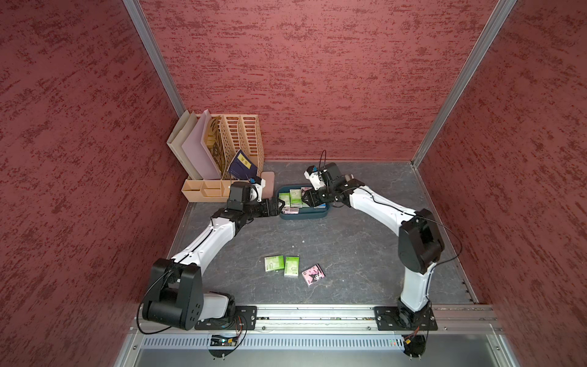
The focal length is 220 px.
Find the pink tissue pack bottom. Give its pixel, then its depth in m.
(315, 272), 0.828 m
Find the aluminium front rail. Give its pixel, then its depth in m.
(467, 317), 0.775 m
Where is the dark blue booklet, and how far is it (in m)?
(241, 166), 1.068 m
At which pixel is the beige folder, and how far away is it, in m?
(179, 135), 0.906 m
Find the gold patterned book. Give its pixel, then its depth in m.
(212, 142), 1.018 m
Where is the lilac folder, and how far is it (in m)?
(193, 146), 0.920 m
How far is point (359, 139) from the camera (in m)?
1.163
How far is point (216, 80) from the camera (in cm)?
92.1
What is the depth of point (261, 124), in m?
1.087
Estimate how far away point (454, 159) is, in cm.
97.7
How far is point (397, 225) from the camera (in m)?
0.525
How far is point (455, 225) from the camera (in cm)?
95.8
